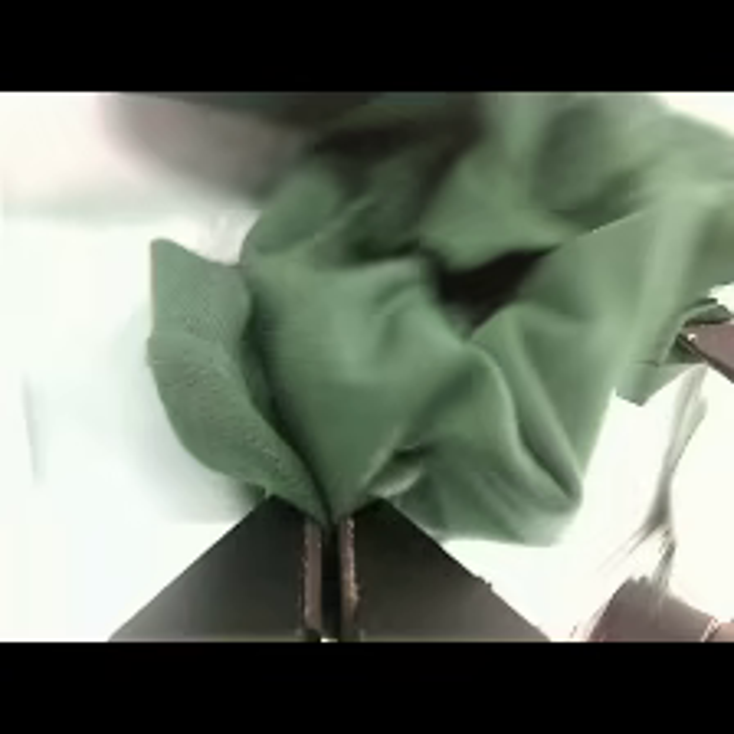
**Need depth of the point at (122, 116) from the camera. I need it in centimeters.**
It's 20.4 centimeters away.

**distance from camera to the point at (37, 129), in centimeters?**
Somewhere near 18.9 centimeters.

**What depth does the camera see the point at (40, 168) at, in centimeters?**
Approximately 19.3 centimeters.

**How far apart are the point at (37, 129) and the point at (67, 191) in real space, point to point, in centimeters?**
About 1.7 centimeters.

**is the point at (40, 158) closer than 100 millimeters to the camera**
no

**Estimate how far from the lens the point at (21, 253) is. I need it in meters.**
I'd estimate 0.196 meters.

